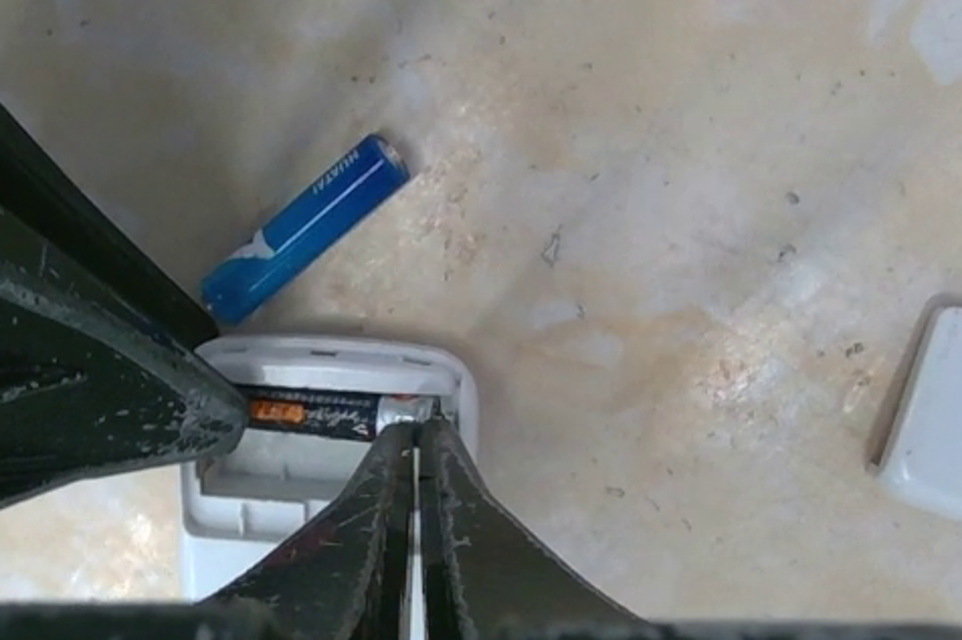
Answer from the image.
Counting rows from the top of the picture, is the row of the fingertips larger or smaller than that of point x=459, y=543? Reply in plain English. The row number is smaller for the fingertips.
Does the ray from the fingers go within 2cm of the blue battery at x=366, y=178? no
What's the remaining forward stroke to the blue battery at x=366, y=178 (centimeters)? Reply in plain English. 3.1cm from the fingertips.
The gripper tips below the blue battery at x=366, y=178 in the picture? Yes.
